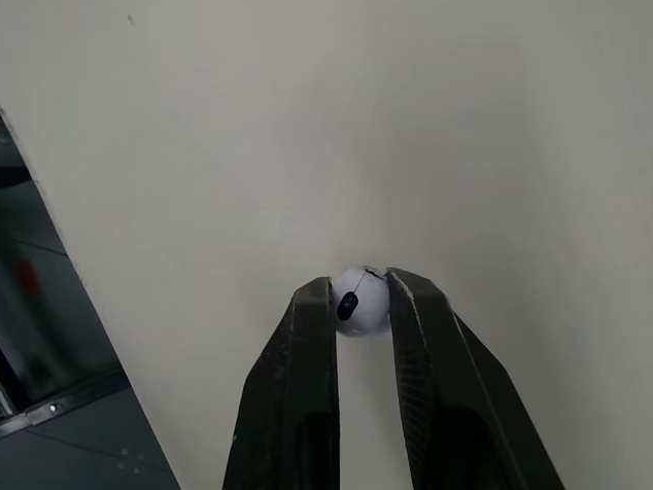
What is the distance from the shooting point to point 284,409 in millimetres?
61

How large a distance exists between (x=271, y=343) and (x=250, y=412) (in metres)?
0.014

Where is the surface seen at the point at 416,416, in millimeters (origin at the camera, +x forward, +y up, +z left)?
(70, -30, -16)

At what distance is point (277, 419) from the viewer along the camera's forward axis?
60 millimetres

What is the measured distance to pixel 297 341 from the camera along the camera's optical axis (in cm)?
7.0

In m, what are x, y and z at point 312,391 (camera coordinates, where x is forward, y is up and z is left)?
(0.062, -0.023, 0.002)

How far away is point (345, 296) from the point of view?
92 mm

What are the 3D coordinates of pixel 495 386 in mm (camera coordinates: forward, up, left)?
(62, -22, -26)

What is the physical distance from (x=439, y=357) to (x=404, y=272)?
0.029 metres

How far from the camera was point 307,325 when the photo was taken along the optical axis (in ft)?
0.239

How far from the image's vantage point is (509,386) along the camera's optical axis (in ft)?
0.205

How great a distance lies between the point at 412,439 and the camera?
73 mm

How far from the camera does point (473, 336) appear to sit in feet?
0.229

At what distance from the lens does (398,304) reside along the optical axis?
0.086 m

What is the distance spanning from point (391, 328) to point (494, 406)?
0.110 feet
